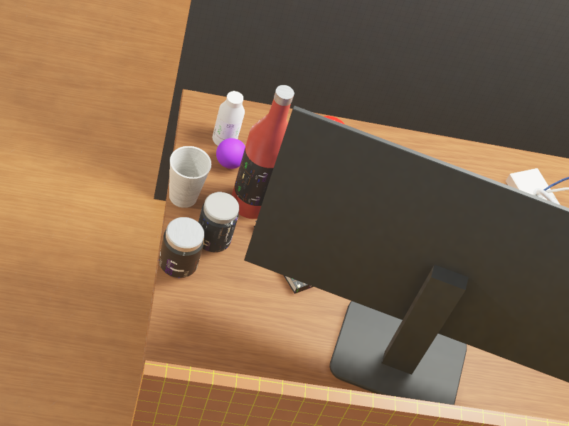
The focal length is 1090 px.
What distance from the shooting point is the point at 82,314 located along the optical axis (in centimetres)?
253.3

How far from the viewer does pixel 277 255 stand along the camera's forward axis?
1753mm

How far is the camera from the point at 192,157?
76.39 inches

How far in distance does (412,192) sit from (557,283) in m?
0.264

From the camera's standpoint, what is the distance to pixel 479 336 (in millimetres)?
1756

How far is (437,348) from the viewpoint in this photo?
74.38 inches

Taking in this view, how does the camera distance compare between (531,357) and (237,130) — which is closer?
(531,357)

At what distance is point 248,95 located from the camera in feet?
8.046

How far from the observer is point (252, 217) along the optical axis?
1.980 meters

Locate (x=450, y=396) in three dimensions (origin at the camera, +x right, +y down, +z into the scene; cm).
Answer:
(27.9, 30.9, 183.7)

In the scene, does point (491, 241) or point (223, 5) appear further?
point (223, 5)

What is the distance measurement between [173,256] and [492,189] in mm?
582

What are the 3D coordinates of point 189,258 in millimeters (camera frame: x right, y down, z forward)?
(-159, 77, 1827)

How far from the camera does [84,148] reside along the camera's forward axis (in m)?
2.823

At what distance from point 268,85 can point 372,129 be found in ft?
1.129

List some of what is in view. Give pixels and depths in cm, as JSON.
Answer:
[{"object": "cup", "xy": [188, 175], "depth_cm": 197.1}, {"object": "bottle", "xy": [229, 118], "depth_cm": 200.3}]

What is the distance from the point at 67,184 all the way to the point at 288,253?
115.2cm

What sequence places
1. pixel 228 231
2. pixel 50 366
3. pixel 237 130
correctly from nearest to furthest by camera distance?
1. pixel 228 231
2. pixel 237 130
3. pixel 50 366
